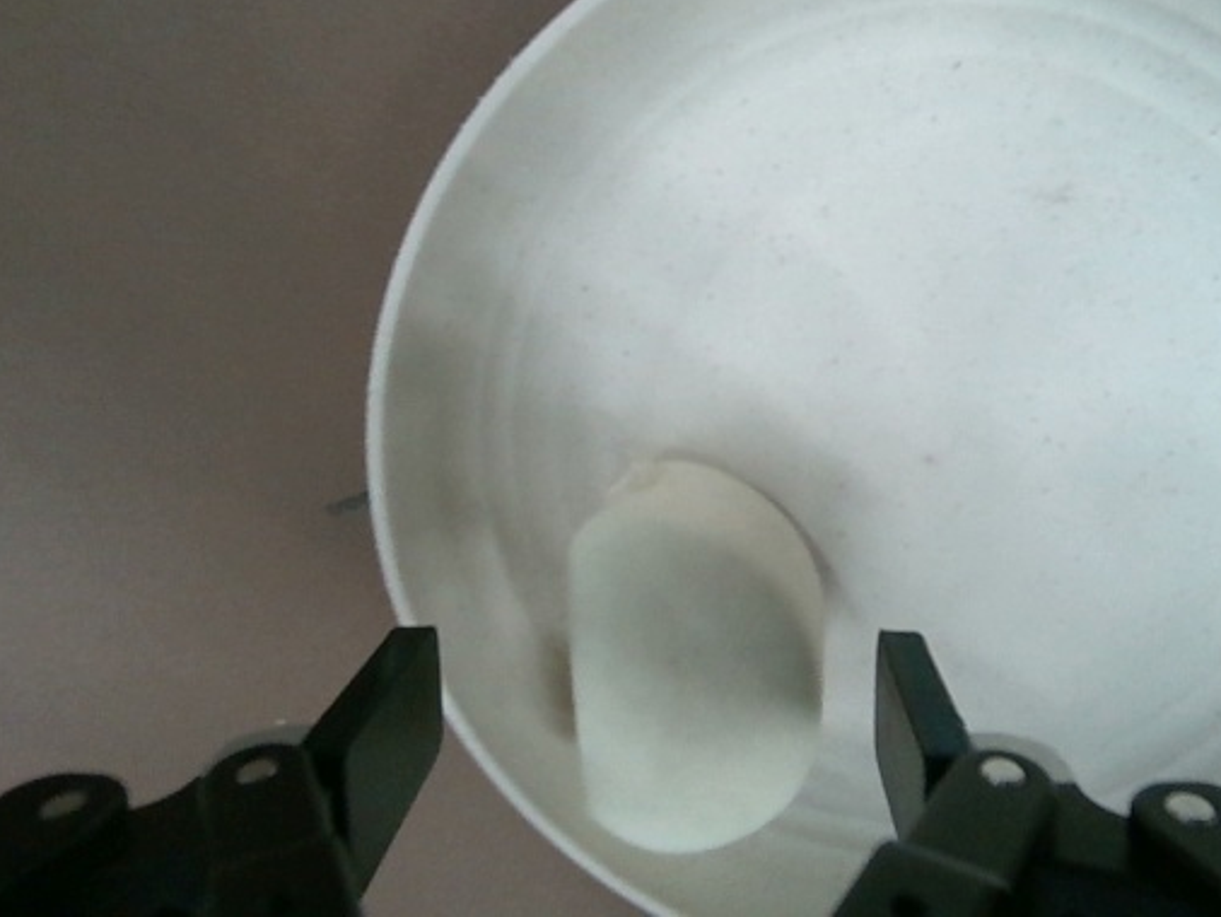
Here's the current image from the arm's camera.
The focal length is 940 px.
What would a ruler say the small pale bun is, lengthwise?
1. 20 centimeters
2. 10 centimeters
3. 14 centimeters
4. 7 centimeters
4.
How wide should I open the fingers to get around the small pale bun?
1. 2 centimeters
2. 4 centimeters
3. 9 centimeters
4. 16 centimeters
2.
